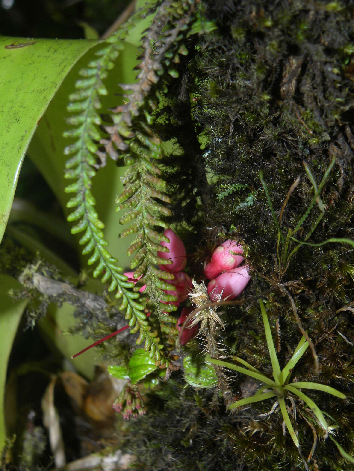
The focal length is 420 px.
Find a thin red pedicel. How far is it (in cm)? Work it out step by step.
Location: (104, 338)
Endpoints: (71, 357), (150, 313)
Span in pixels = √((150 - 71)² + (357 - 313)²) = 90 px
Real span ≈ 4.6 cm
Distance = focal length · real span / span in pixels = 420 · 4.6 / 90 = 21.5 cm
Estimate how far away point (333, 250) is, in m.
0.189
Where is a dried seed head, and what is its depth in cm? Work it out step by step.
Location: (207, 312)
Endpoints: (193, 280), (212, 329)
Span in pixels = √((212 - 193)² + (329 - 280)²) = 53 px
Real span ≈ 2.3 cm
Distance = focal length · real span / span in pixels = 420 · 2.3 / 53 = 18.2 cm
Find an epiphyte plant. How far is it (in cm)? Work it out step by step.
Location: (280, 381)
Endpoints: (233, 357), (327, 428)
Span in pixels = √((327 - 233)² + (428 - 357)²) = 118 px
Real span ≈ 5.3 cm
Distance = focal length · real span / span in pixels = 420 · 5.3 / 118 = 18.9 cm
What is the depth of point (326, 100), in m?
0.163
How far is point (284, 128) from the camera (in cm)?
17.5
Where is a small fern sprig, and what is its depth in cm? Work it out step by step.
Location: (229, 189)
Endpoints: (216, 193), (247, 185)
Span in pixels = √((247 - 216)² + (193 - 185)²) = 32 px
Real span ≈ 1.5 cm
Distance = focal length · real span / span in pixels = 420 · 1.5 / 32 = 19.7 cm
